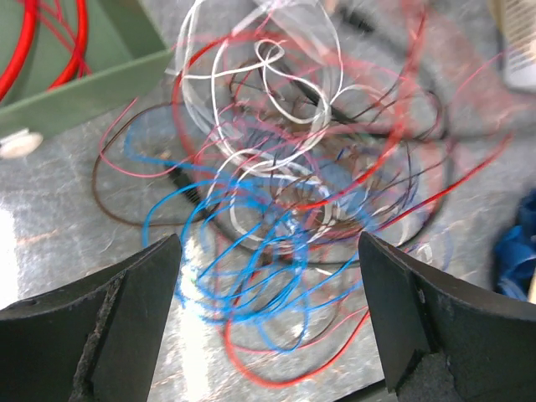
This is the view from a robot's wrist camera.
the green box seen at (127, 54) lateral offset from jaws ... 0.100m left
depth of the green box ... 0.230m
